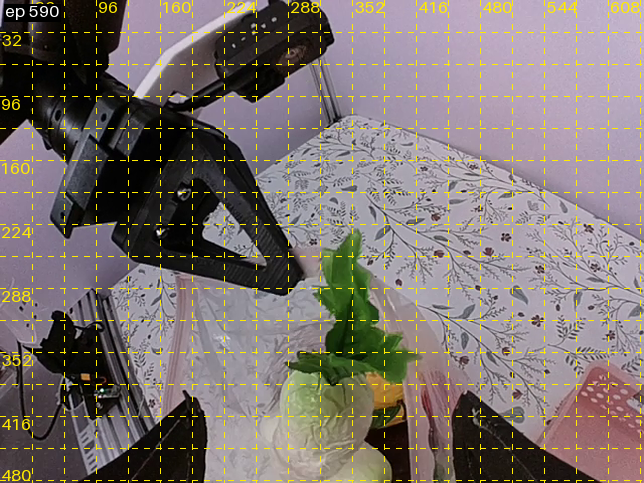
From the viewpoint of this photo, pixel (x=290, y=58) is 0.143 metres away.
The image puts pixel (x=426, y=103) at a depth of 0.618 metres.
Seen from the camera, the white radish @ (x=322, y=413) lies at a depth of 0.135 metres.
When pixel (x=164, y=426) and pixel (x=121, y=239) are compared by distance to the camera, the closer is pixel (x=164, y=426).
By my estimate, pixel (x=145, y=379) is 0.460 metres from the camera.
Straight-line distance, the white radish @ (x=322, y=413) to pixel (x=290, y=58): 0.159 metres.
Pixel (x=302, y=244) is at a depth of 0.564 metres.
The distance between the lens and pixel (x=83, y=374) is 0.419 metres.
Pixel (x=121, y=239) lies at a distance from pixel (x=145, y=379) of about 0.425 metres.
